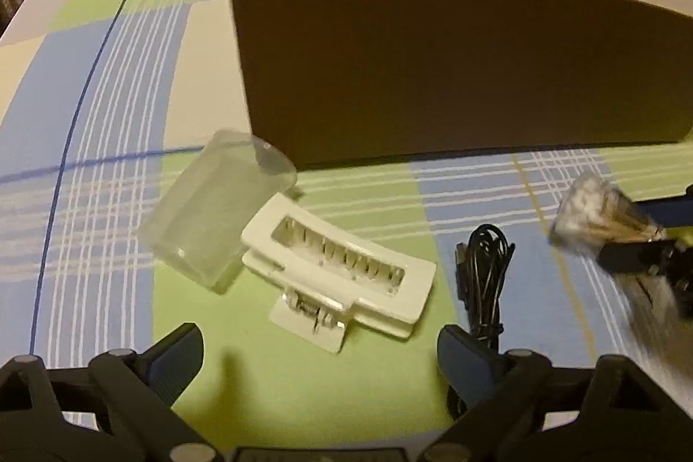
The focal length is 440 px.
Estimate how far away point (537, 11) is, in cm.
16.1
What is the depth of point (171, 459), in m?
0.059
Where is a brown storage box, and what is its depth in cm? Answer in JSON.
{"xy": [361, 59], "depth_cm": 18.1}
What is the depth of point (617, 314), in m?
0.197
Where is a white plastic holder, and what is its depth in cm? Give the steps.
Pixel: (334, 278)
Opposite edges: (243, 244), (416, 323)
Apparent span = √((416 - 243)² + (323 - 244)²) = 190 px
Physical span ≈ 8.3 cm
Depth = focal length · physical span / apparent span = 440 · 8.3 / 190 = 19.2 cm
